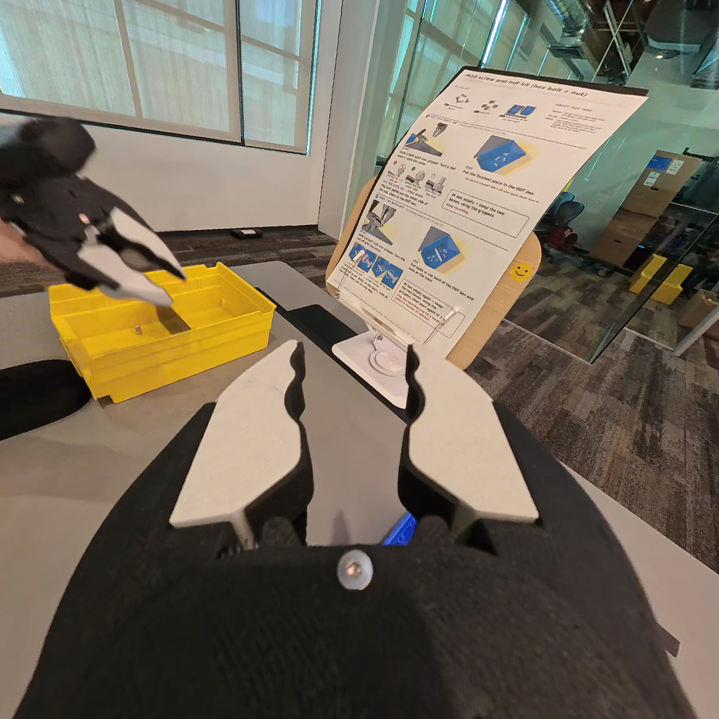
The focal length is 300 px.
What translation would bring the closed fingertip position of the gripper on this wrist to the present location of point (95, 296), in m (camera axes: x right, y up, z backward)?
(-0.457, 0.104, -0.379)

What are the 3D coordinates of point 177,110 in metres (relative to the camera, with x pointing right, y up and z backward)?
(-1.400, 1.917, -2.324)

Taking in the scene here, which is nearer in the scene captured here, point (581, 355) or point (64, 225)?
point (64, 225)

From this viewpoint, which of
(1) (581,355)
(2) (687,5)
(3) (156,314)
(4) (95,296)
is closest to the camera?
(4) (95,296)

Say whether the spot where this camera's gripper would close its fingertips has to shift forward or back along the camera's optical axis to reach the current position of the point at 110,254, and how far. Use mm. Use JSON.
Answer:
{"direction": "forward", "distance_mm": 157}

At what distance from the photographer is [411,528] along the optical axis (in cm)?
35.1

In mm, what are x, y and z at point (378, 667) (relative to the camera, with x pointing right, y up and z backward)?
(3, -41, -40)

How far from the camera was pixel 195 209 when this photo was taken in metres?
2.703

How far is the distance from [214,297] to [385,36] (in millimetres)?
3549

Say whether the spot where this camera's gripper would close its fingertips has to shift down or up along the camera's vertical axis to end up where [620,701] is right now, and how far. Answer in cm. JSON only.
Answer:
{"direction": "down", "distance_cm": 4.9}

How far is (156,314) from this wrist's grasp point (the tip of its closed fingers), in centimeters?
62.4

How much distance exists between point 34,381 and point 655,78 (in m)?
7.430

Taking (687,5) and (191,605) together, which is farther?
(687,5)

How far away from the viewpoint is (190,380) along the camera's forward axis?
521 millimetres

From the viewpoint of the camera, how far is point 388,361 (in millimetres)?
660

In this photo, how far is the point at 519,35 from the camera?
175.00 inches

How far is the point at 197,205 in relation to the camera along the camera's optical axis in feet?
8.837

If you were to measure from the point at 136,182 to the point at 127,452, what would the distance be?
110.34 inches

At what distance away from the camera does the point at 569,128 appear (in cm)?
39.6

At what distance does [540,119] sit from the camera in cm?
41.8

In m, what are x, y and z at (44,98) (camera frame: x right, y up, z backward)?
(-1.946, 1.611, -1.863)

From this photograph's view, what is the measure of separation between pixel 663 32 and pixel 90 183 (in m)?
7.163

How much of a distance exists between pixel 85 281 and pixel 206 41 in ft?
10.155

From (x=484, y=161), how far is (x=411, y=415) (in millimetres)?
479

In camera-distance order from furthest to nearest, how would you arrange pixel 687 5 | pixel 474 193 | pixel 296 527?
pixel 687 5, pixel 474 193, pixel 296 527

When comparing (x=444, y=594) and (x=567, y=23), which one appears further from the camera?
(x=567, y=23)

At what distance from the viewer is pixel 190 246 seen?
2.622 meters
